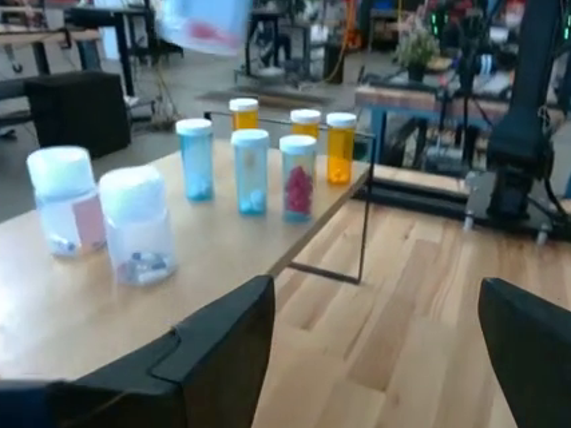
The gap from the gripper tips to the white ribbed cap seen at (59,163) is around 23.1 cm.
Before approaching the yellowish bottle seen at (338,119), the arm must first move 1.8 cm to the left and 1.0 cm up.
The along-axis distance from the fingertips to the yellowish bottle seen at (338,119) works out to 29.4 cm.
